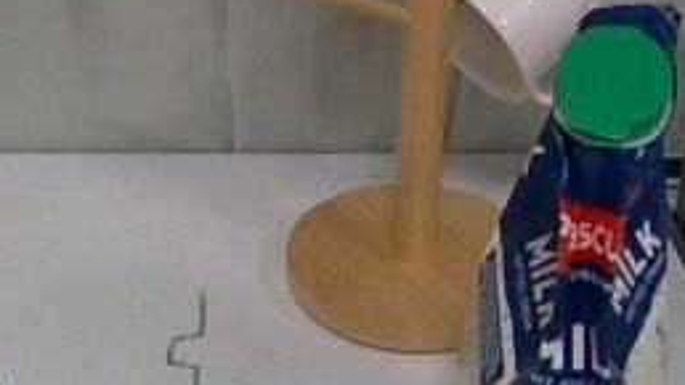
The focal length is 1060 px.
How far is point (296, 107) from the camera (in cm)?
59.6
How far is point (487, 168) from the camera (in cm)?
61.0
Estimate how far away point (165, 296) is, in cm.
51.4
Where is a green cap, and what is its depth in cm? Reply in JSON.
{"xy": [614, 88], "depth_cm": 27.5}
